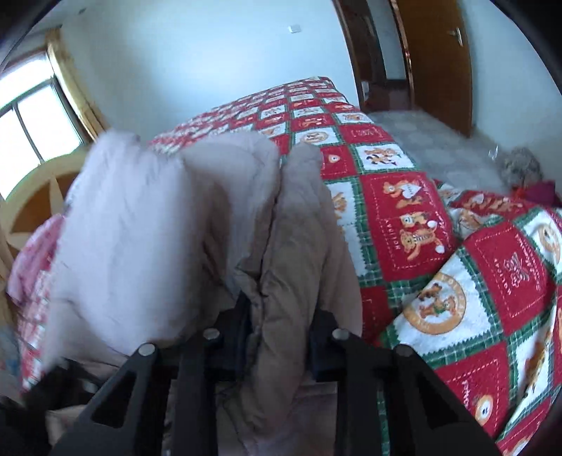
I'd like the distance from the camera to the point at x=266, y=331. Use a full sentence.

The camera's distance to the point at x=266, y=331 comes out to 8.1 centimetres.

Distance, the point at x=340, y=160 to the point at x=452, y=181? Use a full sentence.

Measured point to point, the point at x=340, y=160 and the point at x=452, y=181 are 117.7 centimetres apart.

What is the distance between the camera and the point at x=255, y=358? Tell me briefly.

The point at x=255, y=358 is at a depth of 7.8 centimetres.

